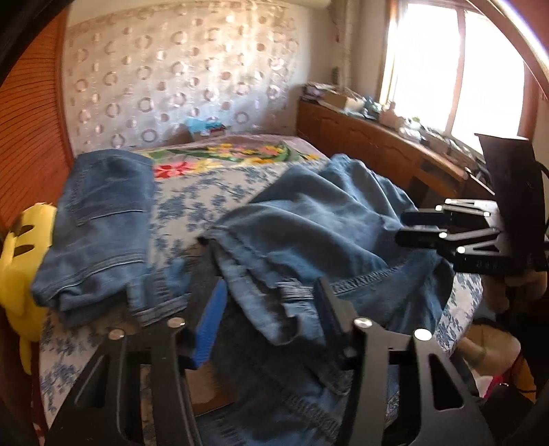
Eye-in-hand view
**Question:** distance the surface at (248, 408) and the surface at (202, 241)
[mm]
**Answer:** 201 mm

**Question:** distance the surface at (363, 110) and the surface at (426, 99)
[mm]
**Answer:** 641 mm

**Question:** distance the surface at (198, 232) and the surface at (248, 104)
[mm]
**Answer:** 2059 mm

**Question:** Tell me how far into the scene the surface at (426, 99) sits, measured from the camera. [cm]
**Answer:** 118.7 cm

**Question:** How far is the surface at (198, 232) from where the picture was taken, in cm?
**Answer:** 27.8 cm

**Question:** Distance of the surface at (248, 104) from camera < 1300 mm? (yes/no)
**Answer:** no

